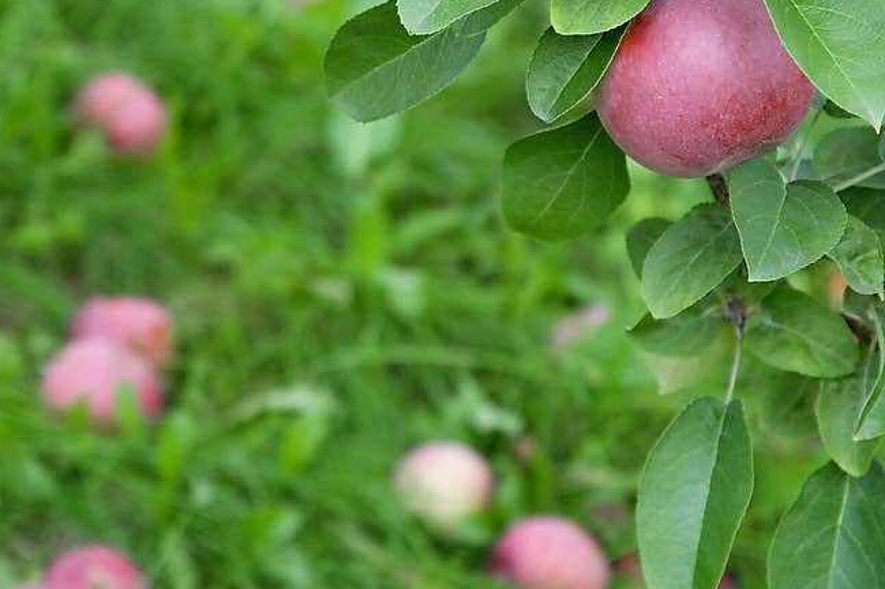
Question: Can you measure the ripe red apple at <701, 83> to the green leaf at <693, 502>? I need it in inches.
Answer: 6.3 inches

